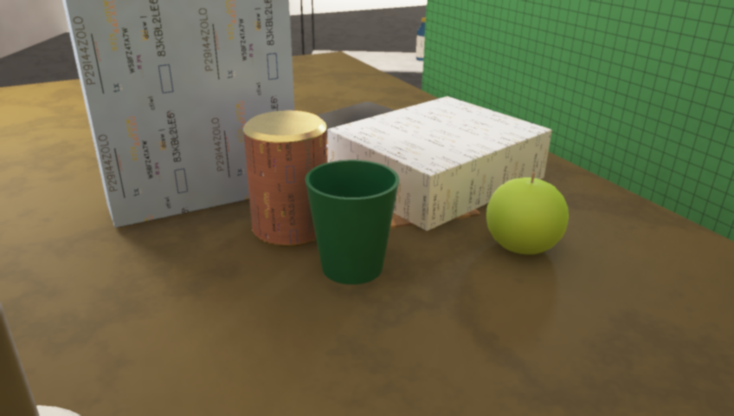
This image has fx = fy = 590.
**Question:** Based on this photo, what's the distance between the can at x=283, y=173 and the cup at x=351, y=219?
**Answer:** About 3.4 inches.

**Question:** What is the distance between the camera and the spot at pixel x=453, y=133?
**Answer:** About 25.5 inches.

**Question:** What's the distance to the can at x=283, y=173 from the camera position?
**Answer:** About 20.0 inches.

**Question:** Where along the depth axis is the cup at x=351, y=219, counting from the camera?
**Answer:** About 18.1 inches.

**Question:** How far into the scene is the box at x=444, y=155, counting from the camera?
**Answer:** About 23.2 inches.

